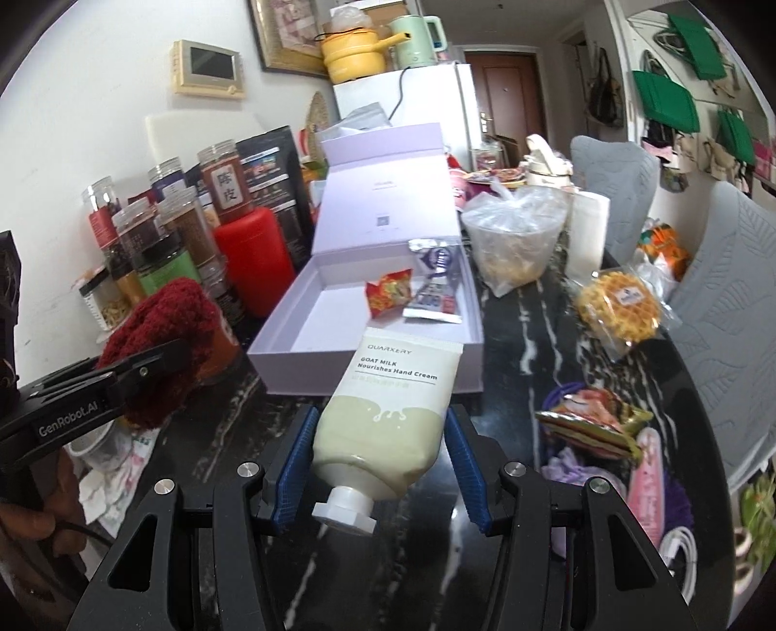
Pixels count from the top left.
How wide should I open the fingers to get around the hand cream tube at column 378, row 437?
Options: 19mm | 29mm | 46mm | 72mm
46mm
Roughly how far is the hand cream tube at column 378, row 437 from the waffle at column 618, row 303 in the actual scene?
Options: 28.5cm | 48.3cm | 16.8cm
28.5cm
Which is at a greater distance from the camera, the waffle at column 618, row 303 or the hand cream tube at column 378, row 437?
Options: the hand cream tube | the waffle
the waffle
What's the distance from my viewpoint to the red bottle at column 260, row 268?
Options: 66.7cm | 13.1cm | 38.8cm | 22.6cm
38.8cm
